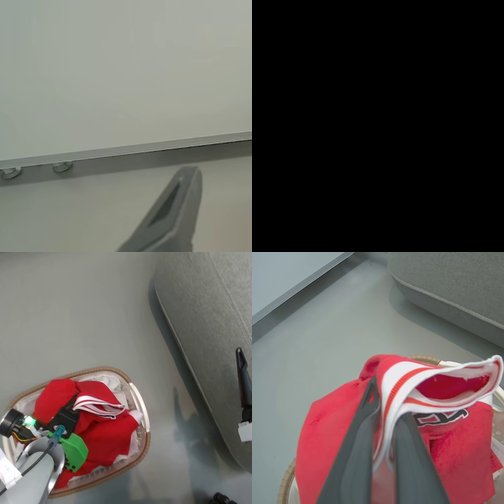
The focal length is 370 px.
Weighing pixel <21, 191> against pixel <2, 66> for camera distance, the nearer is pixel <2, 66>.
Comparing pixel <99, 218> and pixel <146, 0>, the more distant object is pixel <99, 218>.
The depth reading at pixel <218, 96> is 642 mm.
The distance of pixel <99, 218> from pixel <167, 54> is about 317 mm.
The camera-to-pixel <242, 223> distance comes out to 599 mm.
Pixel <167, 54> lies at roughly 613 mm from the camera.
